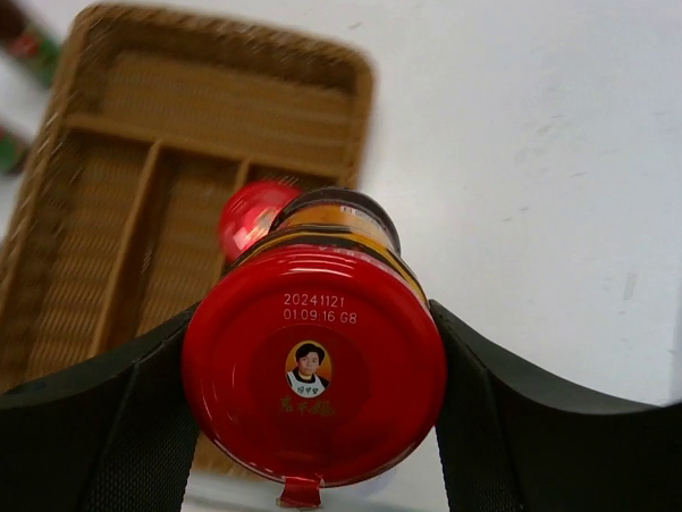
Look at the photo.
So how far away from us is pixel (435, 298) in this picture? 44.8 centimetres
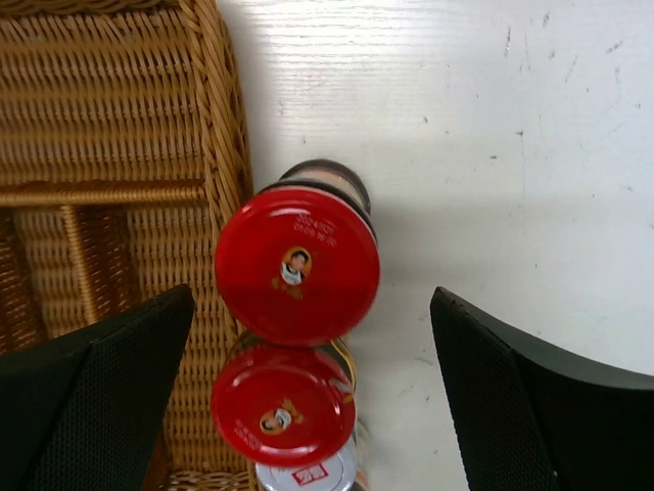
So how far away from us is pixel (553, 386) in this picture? 6.7 centimetres
